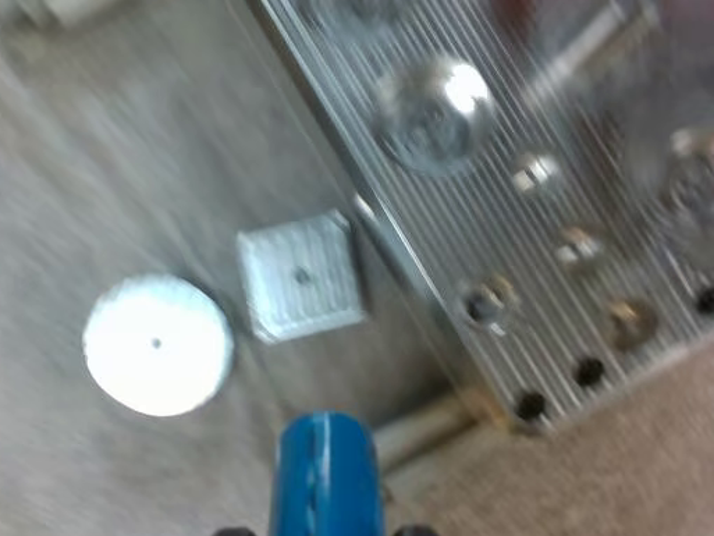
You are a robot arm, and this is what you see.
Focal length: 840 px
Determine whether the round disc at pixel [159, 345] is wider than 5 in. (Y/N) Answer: N
